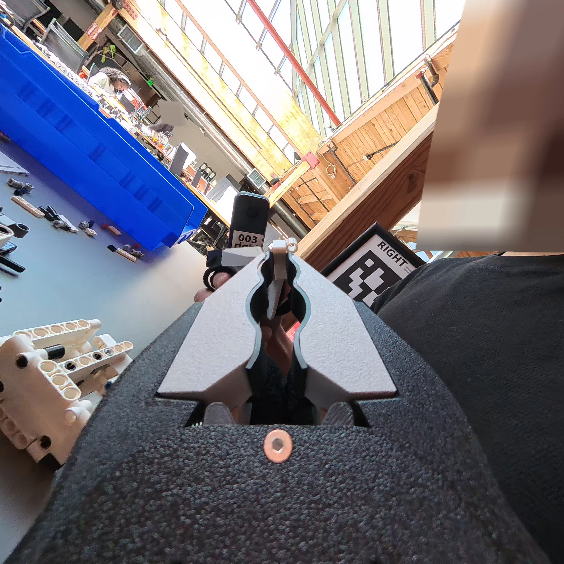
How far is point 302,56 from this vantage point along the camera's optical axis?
16.023ft

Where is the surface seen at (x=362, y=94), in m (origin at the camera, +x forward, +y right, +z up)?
(4.124, 1.411, 3.264)

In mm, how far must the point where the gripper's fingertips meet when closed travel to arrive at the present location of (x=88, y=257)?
222

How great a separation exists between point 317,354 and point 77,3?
28.822ft

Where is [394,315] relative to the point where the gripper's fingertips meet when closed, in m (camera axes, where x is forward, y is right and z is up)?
(0.170, 0.153, -0.061)

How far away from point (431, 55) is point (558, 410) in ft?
10.51

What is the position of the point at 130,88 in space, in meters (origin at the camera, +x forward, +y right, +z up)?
(3.683, -2.357, 3.010)

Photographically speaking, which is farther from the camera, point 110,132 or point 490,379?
point 110,132

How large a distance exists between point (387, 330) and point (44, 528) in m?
0.09

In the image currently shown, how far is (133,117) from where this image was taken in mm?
3377

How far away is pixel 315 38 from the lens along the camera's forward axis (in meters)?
4.58

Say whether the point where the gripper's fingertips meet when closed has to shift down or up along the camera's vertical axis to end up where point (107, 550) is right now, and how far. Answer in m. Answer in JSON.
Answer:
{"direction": "down", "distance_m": 0.057}

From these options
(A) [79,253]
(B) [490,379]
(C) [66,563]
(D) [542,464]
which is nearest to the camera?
(C) [66,563]

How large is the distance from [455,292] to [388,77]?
15.754 feet

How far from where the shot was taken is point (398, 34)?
3.32m

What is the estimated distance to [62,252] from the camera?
220mm

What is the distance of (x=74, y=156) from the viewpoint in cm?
32.3

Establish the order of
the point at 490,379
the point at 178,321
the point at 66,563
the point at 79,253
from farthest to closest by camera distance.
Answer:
1. the point at 79,253
2. the point at 490,379
3. the point at 178,321
4. the point at 66,563

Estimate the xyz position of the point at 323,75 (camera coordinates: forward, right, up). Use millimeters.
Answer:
(4744, 839, 4137)

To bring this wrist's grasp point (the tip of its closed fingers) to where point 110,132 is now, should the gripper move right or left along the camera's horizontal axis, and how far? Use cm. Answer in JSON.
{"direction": "left", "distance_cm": 23.0}

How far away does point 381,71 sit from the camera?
374.0 centimetres

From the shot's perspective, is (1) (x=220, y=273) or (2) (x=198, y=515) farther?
(1) (x=220, y=273)

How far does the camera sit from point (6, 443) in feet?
0.33

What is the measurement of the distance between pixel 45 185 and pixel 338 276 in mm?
617

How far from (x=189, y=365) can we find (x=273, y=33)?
18.861 ft

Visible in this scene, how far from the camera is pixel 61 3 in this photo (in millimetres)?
4881

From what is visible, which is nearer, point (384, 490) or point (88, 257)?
point (384, 490)
